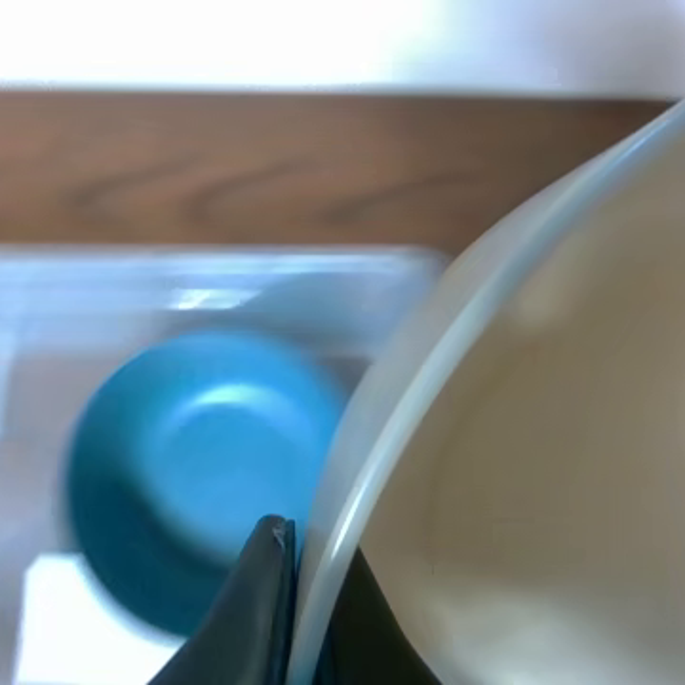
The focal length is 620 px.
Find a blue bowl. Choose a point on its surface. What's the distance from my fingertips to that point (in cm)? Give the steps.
Where the fingertips would meet: pixel (293, 566), depth ≈ 9.5 cm
Blue bowl: pixel (206, 430), depth ≈ 39.7 cm
Ahead = object depth − fingertip depth = 39.7 − 9.5 = 30.2 cm
Right of the fingertips ≈ -5.7 cm
Down from the fingertips ≈ 2.4 cm
Distance = √(ahead² + right² + down²) = √(30.2² + (-5.7)² + 2.4²) = 30.8 cm
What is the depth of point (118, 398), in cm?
35.8
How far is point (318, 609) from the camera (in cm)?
6.6
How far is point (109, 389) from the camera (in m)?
0.349
